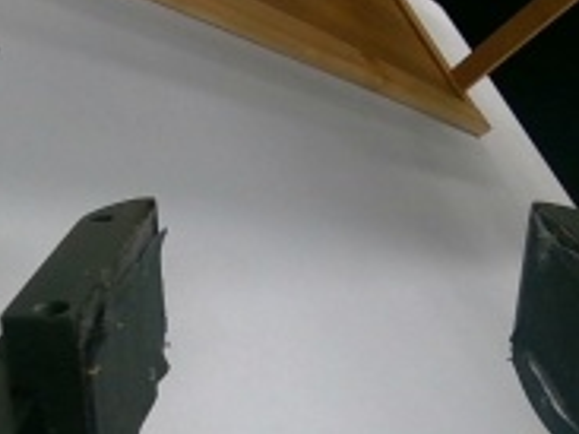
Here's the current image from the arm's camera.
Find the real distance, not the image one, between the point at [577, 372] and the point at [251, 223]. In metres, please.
Approx. 0.149 metres
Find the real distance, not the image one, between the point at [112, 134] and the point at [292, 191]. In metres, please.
Approx. 0.080 metres
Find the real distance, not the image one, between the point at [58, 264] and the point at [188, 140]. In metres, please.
Approx. 0.153 metres
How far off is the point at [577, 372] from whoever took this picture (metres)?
Approx. 0.093 metres
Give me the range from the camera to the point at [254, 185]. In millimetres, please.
Approx. 247 millimetres
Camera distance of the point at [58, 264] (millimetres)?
Approx. 84 millimetres
